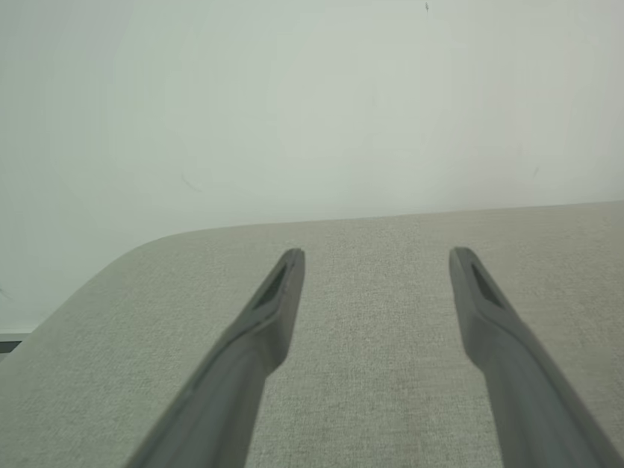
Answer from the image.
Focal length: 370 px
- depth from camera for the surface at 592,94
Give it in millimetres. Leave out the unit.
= 498
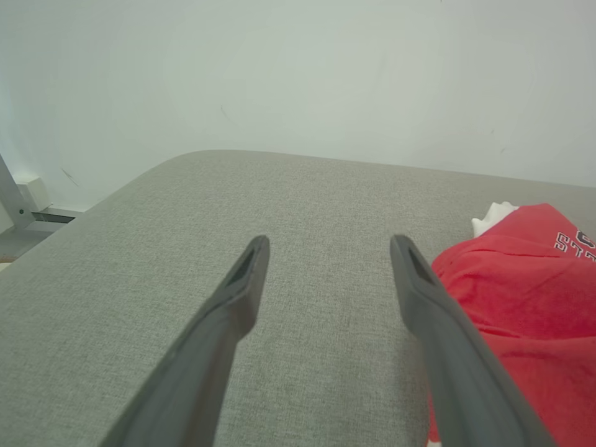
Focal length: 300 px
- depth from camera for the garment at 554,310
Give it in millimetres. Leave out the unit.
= 168
